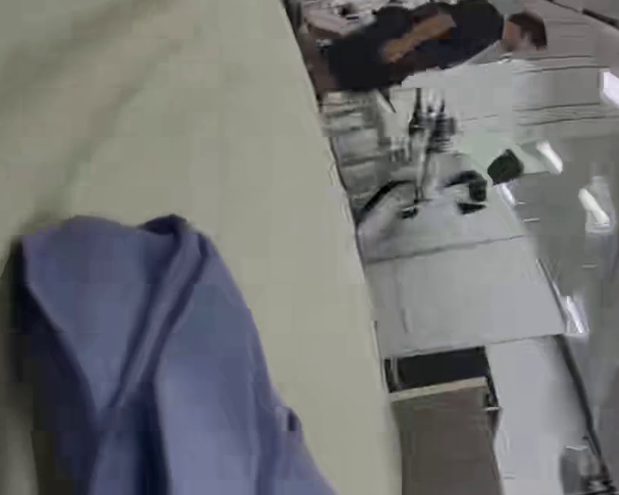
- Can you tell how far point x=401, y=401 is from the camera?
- 1.54 m.
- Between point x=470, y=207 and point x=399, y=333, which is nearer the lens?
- Point x=470, y=207.
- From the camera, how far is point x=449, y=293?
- 3.38 m.
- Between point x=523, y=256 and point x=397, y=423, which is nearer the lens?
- Point x=397, y=423.
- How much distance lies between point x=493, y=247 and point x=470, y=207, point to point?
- 1.06 m.
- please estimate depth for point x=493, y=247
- 3.61 m.
